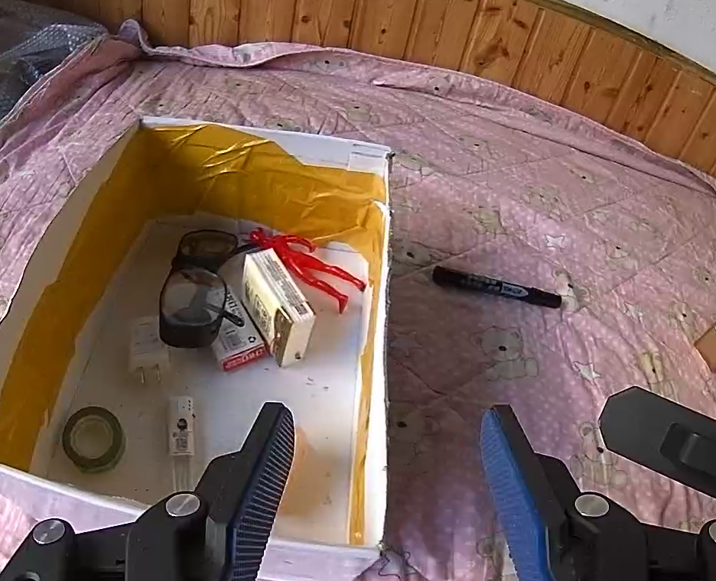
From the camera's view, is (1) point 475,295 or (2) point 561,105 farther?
(2) point 561,105

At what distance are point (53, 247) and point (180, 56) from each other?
1.797 feet

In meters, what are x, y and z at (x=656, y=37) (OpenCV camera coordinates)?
(0.483, -0.421, 0.573)

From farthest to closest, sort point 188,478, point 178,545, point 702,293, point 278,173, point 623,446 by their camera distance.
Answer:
point 702,293, point 278,173, point 188,478, point 623,446, point 178,545

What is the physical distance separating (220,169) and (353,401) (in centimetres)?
22.5

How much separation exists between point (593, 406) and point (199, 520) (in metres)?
0.39

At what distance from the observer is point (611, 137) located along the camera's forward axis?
707 millimetres

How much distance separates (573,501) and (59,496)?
0.20m

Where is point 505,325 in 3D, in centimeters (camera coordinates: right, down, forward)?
(13.7, 3.3, 42.2)

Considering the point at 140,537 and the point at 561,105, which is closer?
the point at 140,537

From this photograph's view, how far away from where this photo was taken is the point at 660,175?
718 millimetres

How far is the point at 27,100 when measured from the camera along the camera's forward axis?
50.7 centimetres

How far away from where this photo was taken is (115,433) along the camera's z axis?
287mm

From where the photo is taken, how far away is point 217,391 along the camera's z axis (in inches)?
13.08

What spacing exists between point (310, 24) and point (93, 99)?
1.149 ft

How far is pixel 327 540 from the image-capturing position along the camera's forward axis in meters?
0.27

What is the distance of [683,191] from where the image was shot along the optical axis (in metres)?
0.71

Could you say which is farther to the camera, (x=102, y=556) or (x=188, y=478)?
(x=188, y=478)

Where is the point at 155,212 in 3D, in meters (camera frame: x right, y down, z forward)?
(-0.196, -0.075, 0.421)

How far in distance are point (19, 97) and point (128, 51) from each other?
0.631ft

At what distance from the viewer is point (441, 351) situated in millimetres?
391

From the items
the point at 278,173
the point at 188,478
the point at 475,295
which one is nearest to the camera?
the point at 188,478

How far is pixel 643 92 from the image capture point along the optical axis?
2.116 feet
